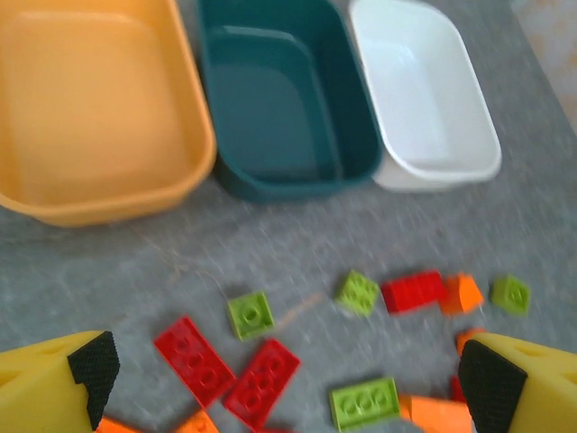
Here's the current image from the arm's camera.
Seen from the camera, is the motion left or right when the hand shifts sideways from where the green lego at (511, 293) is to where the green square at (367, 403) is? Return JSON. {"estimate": "left"}
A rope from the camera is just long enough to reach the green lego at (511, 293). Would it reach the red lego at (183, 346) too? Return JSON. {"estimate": "yes"}
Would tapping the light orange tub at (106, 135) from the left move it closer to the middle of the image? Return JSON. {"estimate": "yes"}
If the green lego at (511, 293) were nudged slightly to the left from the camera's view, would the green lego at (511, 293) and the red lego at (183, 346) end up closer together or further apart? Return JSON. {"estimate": "closer together"}
